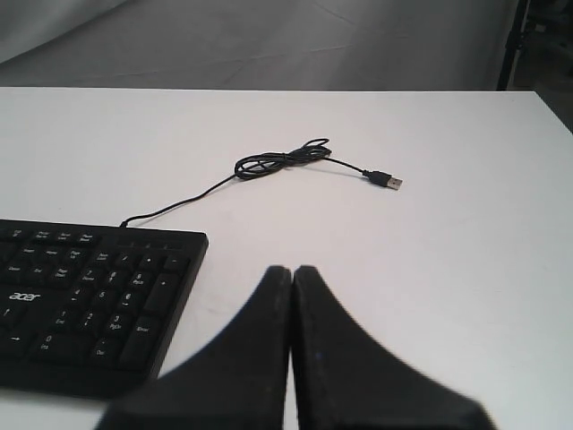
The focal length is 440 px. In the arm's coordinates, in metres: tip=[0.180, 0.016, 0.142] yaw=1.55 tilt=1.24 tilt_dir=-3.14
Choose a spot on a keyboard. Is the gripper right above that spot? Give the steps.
Keyboard: pixel (90, 300)
Going straight down, the gripper lands: below the picture
Offset right in the picture ≈ -0.144 m
Offset up in the picture ≈ 0.127 m
Picture right, in the arm's axes = (cos(yaw), sin(yaw)) = (cos(1.55), sin(1.55)) = (0.021, 1.000)
Picture up, in the arm's axes = (-sin(yaw), cos(yaw)) = (-1.000, 0.021)
Move = offset right * picture right + offset up * picture up = -0.144 * (0.021, 1.000) + 0.127 * (-1.000, 0.021) = (-0.130, -0.141) m
Target = tip + move = (0.180, 0.016) + (-0.130, -0.141) = (0.050, -0.125) m
Distance to move = sqrt((-0.130)^2 + (-0.141)^2) = 0.192 m
Lined up (within 0.02 m)? 0.192 >= 0.02, so no
